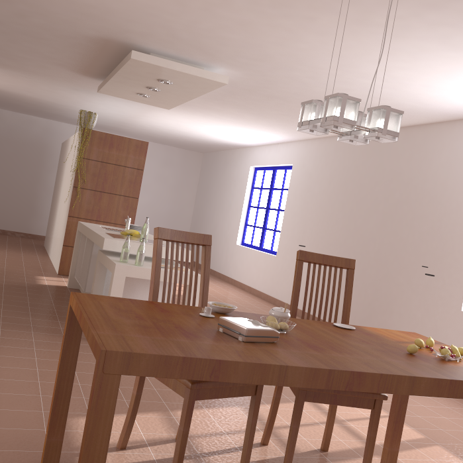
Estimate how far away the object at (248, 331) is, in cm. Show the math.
Opposite edges: (218, 324), (279, 335)
Real span ≈ 23.3 cm
Span in pixels = √((279 - 218)² + (335 - 324)²) = 62 px
Focal length ≈ 590 px
Depth = focal length · real span / span in pixels = 590 · 23.3 / 62 = 221.7 cm
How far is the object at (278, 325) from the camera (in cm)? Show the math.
Opposite edges: (260, 319), (293, 328)
Real span ≈ 14.4 cm
Span in pixels = √((293 - 260)² + (328 - 319)²) = 34 px
Depth = focal length · real span / span in pixels = 590 · 14.4 / 34 = 249.9 cm
